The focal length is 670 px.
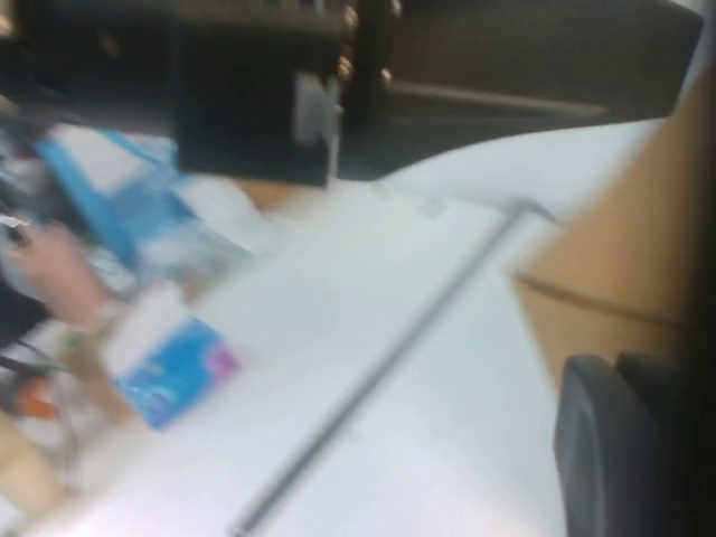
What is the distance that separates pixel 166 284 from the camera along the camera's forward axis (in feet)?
2.996

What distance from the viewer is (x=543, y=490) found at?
0.536m

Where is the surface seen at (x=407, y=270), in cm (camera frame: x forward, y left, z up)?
(90.5, -8.1, 1.8)

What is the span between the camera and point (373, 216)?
1098mm

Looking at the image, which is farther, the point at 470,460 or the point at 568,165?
the point at 568,165

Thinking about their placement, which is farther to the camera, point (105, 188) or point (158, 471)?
point (105, 188)

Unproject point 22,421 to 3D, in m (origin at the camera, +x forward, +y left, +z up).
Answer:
(1.021, 0.487, -0.207)

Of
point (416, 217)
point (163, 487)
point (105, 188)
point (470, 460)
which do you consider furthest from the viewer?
point (105, 188)

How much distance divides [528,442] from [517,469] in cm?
2.8

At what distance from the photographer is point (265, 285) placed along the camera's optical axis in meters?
1.055

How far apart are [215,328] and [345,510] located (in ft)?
1.539

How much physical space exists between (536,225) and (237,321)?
1.459ft

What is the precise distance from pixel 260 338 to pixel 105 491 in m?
0.269

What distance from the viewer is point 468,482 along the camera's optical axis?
0.572 m

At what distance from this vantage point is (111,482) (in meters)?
0.799

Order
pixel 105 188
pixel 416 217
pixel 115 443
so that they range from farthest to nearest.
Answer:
pixel 105 188, pixel 416 217, pixel 115 443

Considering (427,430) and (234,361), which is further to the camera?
(234,361)

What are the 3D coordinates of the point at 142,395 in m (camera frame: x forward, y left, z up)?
(0.830, 0.251, -0.138)

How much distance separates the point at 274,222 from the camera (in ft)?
4.071

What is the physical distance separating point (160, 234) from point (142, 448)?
1.581 ft

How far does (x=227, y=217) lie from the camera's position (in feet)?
4.028

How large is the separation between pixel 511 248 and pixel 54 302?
0.773 m

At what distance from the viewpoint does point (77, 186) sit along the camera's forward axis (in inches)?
46.02
